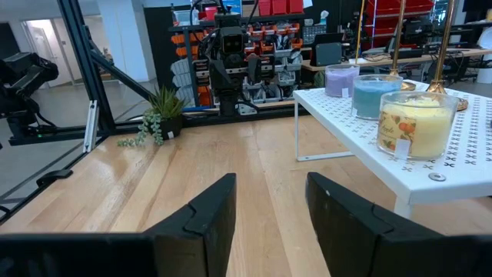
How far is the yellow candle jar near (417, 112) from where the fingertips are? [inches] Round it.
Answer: around 6 inches
